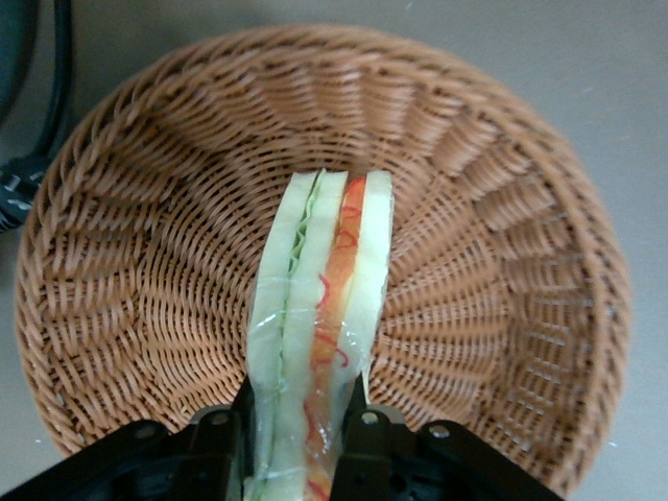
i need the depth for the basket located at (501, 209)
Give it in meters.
0.199 meters
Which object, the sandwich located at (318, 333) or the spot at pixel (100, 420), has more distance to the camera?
the spot at pixel (100, 420)
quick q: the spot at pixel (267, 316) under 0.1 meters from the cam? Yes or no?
no
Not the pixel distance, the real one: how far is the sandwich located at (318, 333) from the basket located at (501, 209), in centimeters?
11.5 centimeters
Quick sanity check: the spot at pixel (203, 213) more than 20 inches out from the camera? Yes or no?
no
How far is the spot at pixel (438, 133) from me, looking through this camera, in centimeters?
18.9 centimeters
